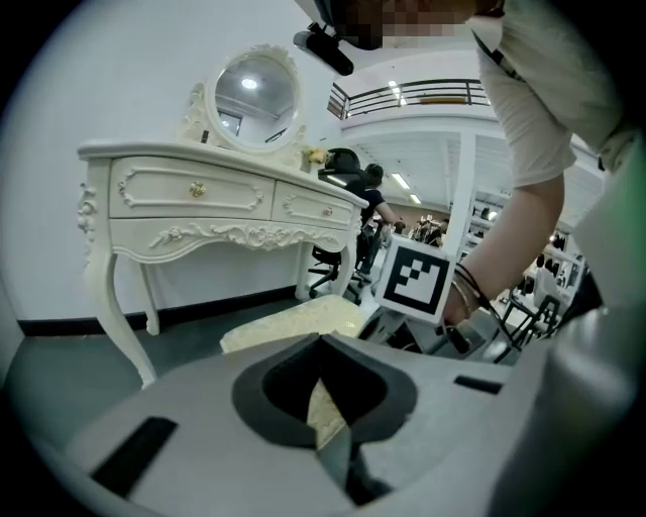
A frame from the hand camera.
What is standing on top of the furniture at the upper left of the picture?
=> It is a mirror in an ornate white frame.
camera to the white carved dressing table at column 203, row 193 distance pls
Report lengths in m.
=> 0.263 m
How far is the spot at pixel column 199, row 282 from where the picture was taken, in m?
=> 0.673 m
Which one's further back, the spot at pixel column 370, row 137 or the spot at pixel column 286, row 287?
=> the spot at pixel column 370, row 137
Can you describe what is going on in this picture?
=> A fisheye view shows a white carved dressing table with a mirror standing against a plain wall. On the right, a person in a light short-sleeved top leans in close to the camera, with a black and white square marker near their hand. Behind them is a large bright room with another person in dark clothing and an upper level with a railing.
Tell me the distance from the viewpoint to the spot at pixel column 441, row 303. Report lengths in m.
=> 0.114 m
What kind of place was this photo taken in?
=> It was taken indoors, in a large, bright room with white walls and an upper level with a railing.
